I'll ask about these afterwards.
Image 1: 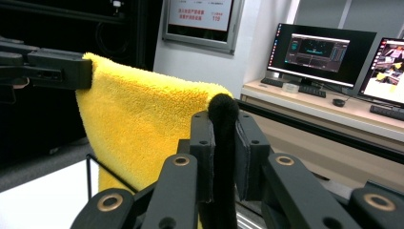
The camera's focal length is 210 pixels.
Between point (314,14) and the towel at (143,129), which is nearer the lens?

towel at (143,129)

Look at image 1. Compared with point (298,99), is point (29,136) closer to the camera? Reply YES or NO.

NO

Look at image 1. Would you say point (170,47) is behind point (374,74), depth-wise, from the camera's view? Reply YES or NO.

YES

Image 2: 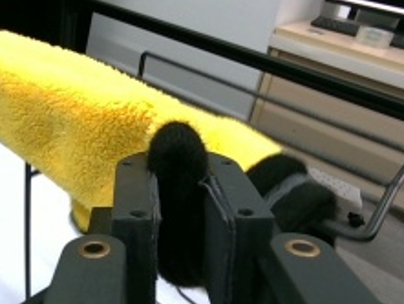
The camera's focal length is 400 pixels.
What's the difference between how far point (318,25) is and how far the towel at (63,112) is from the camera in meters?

1.36

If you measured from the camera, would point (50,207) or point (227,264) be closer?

point (227,264)

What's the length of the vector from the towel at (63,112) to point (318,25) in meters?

1.50

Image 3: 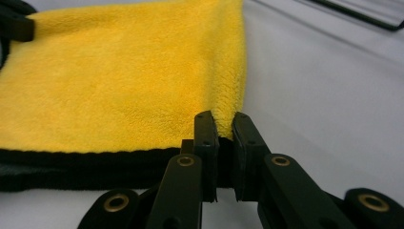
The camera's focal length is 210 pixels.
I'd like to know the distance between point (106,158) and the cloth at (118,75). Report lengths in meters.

0.06

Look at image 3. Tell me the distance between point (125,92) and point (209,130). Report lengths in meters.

0.07

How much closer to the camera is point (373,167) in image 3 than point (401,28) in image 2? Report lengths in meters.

1.54

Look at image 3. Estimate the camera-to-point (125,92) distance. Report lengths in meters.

0.13

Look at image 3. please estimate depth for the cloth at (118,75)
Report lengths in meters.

0.14

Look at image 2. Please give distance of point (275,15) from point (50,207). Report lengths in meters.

1.09

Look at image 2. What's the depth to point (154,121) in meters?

0.12

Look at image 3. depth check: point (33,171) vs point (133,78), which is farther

point (133,78)

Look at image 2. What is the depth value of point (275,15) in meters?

1.36

